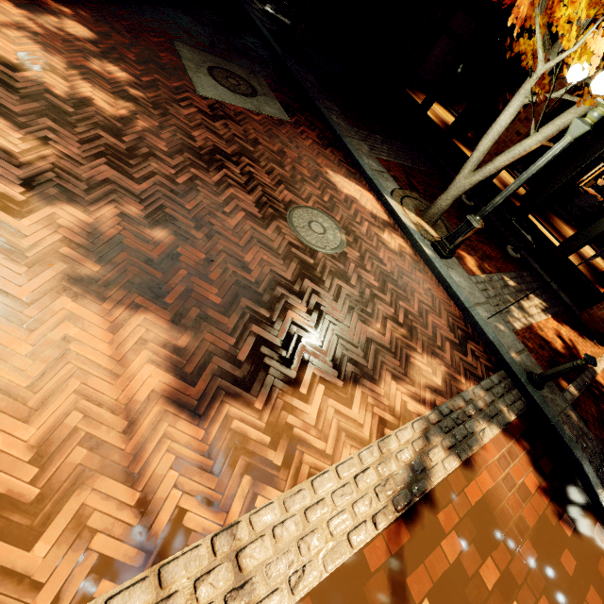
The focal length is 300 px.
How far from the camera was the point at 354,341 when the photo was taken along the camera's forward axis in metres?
3.71

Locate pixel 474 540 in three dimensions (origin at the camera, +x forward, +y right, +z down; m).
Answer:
(2.91, 1.66, 2.29)

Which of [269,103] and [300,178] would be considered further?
[269,103]

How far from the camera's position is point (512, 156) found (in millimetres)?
5246

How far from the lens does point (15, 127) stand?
3232mm

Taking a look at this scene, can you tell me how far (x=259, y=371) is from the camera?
9.53 feet

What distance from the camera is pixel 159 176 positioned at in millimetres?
3797

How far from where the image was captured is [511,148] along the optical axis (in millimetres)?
5246

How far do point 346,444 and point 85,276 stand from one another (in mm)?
2833

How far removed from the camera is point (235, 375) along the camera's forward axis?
277 cm

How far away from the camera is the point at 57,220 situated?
9.34 feet

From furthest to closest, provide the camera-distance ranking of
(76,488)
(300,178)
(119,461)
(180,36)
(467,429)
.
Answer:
(180,36), (300,178), (467,429), (119,461), (76,488)

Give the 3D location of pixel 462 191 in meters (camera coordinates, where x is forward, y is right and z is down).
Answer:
(5.94, 3.16, -2.18)

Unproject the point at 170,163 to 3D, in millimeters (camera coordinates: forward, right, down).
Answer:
(4039, -1761, -1849)

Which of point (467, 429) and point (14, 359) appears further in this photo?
point (467, 429)

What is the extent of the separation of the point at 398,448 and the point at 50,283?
140 inches

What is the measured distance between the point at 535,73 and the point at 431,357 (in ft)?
15.2

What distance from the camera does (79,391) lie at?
2178 millimetres

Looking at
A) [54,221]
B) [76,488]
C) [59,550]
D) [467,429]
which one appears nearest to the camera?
[59,550]

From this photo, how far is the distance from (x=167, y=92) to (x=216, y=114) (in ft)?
2.66

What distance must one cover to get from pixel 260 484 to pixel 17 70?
5.53 metres

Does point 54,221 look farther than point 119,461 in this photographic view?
Yes

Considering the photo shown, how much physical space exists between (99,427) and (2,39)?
5.30 m
